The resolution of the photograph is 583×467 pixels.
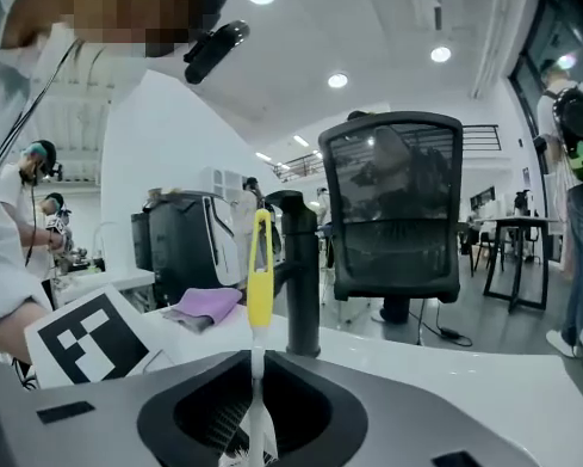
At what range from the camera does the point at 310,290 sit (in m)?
0.197

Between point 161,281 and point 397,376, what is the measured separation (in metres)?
1.527

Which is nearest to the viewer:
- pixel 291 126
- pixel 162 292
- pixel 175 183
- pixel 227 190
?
pixel 162 292

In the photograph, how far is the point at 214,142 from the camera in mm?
2918

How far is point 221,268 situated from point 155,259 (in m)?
0.546

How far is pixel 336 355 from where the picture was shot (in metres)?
0.197

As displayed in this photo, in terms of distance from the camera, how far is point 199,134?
2624 mm

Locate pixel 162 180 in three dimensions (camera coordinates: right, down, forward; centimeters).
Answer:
(-159.6, -72.6, 193.6)

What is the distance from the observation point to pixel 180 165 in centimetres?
223.5

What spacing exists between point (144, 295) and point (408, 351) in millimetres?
1147

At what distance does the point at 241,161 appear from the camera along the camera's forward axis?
3.545 meters

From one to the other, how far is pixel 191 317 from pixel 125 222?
1.605 meters

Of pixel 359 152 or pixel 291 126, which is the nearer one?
pixel 359 152

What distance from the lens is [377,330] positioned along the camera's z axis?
3.403 ft

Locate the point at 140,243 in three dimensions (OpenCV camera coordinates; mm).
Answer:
(-1504, 46, 1432)

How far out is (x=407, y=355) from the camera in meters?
0.174

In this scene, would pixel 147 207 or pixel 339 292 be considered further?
pixel 147 207
